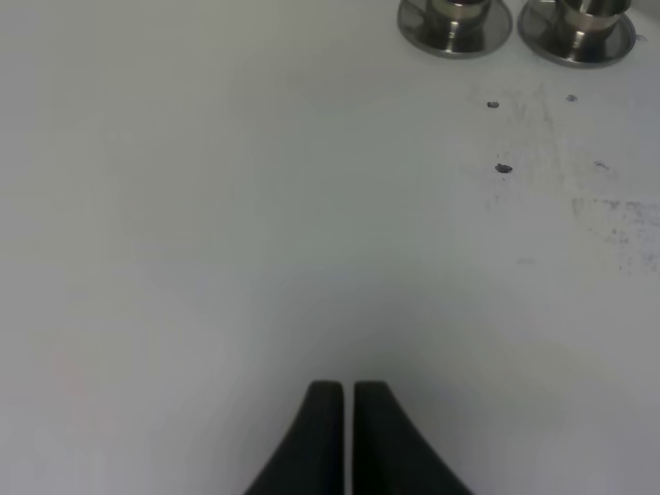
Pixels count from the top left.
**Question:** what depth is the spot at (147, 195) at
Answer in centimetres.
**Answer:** 38.7 cm.

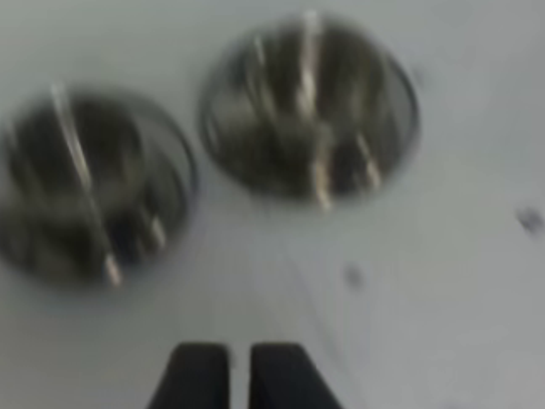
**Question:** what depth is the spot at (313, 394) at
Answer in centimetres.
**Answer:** 10.7 cm.

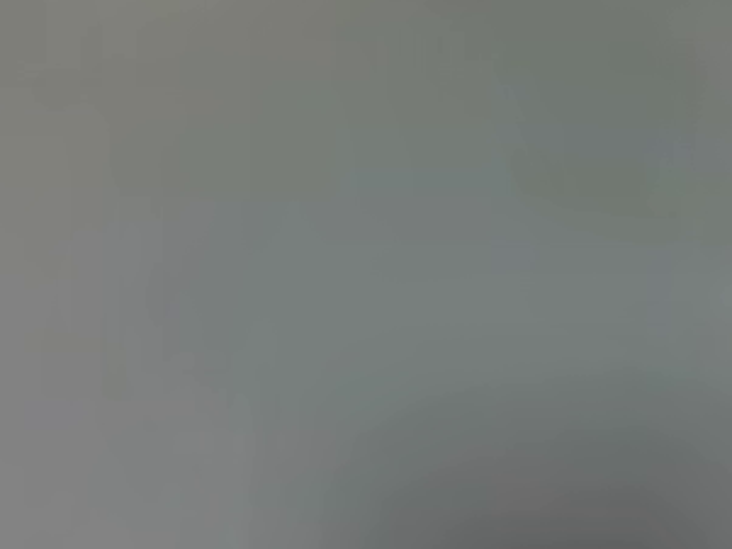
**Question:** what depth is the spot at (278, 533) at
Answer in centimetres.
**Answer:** 33.5 cm.

